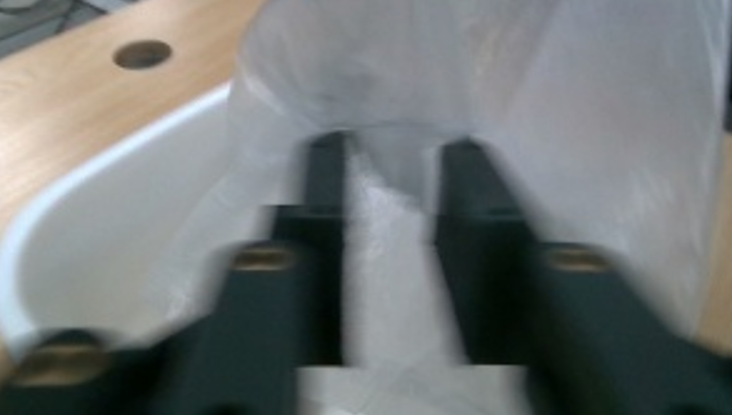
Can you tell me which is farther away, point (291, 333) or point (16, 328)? Point (16, 328).
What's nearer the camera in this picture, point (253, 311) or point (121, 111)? Point (253, 311).
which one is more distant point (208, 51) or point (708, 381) Point (208, 51).
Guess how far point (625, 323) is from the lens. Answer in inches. ~2.5in.
